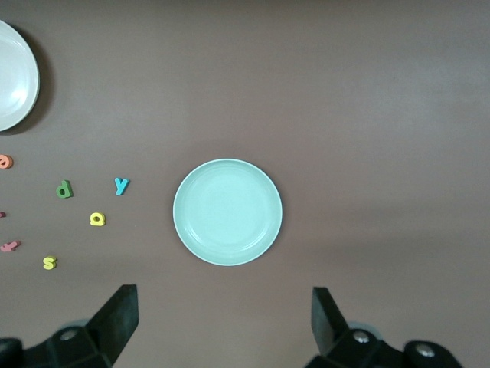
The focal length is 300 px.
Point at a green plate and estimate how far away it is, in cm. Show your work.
Location: (227, 212)
Edge pixels: (189, 173), (266, 250)
Apparent span = sqrt((266 - 189)**2 + (250 - 173)**2) = 109 px
Physical span ~ 19.9 cm
Depth = focal length * physical span / apparent span = 300 * 19.9 / 109 = 54.8 cm
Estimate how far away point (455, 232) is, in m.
0.567
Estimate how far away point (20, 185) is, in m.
0.560
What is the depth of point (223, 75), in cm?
53.3
